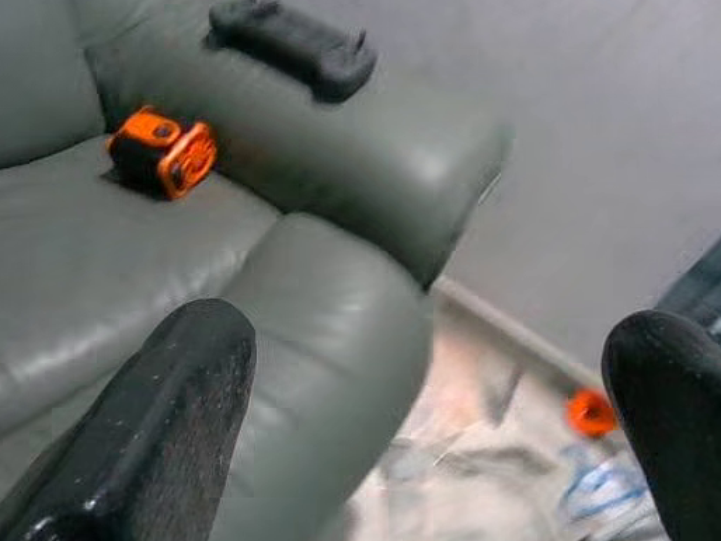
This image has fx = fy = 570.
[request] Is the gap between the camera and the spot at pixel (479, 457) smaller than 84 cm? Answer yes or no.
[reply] No
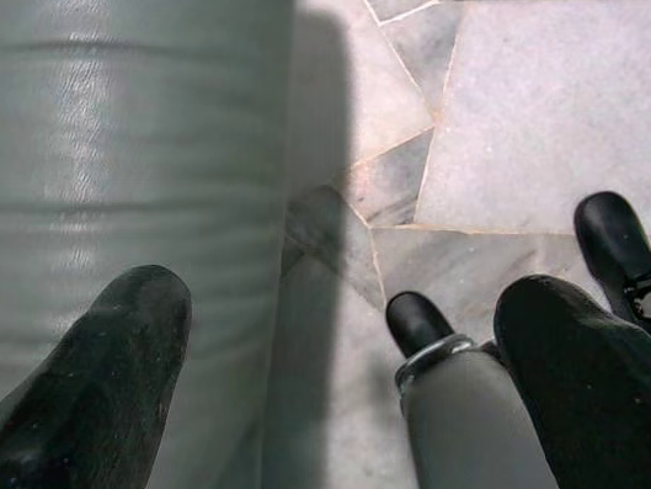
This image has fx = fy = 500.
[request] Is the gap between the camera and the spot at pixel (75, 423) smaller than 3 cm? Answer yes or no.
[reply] No
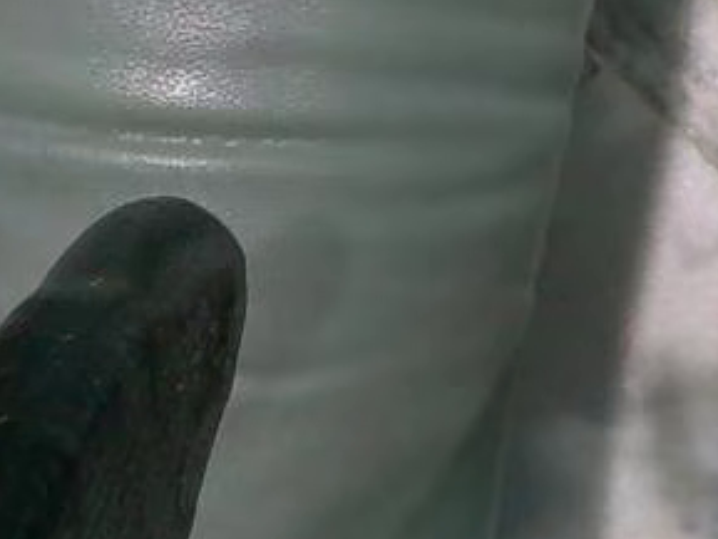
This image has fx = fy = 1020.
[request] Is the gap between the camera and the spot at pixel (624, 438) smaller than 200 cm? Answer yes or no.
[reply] Yes
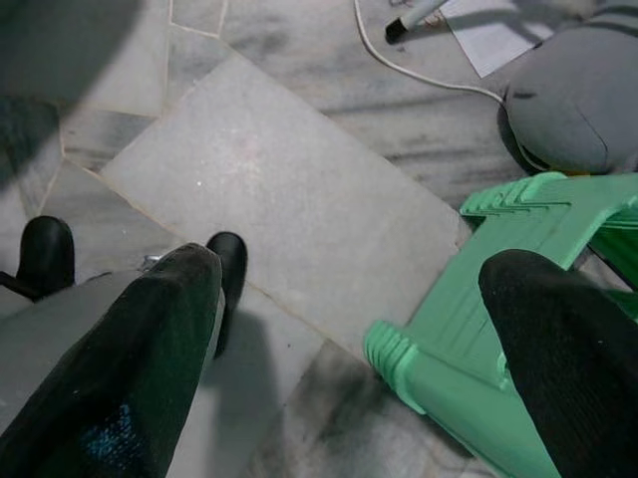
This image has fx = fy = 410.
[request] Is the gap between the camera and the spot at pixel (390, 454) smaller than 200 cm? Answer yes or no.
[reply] Yes
